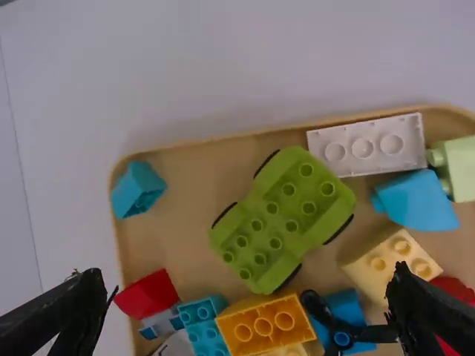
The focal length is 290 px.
> wondering how long the red block at pixel column 152, row 294 is
In metres, please.
0.044 metres
> Seen from the camera, which is farther off, the pale green block at pixel column 453, row 157 or the white block at pixel column 384, row 144?
The white block
> Estimate, in the real 3D scene, the distance from the white block at pixel column 384, row 144 to the pale green block at pixel column 453, row 157. In metres, please.
0.035 metres
